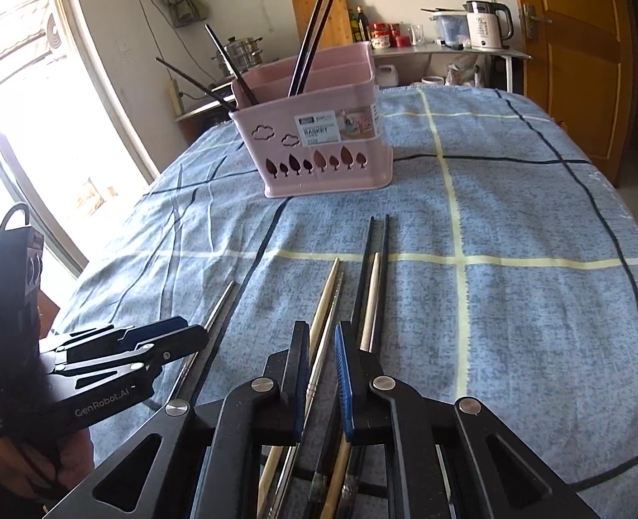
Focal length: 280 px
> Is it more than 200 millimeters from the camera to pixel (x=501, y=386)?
nope
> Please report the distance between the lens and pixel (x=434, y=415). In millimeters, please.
Roughly 67 millimeters from the viewpoint.
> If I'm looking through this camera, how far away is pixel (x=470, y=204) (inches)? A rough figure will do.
Close to 8 inches.
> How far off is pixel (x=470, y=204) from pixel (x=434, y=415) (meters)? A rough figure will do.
~0.20 meters
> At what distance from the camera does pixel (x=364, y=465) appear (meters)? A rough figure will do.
Looks like 0.12 meters.
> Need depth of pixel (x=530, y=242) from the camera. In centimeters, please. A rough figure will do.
About 17 centimeters from the camera.
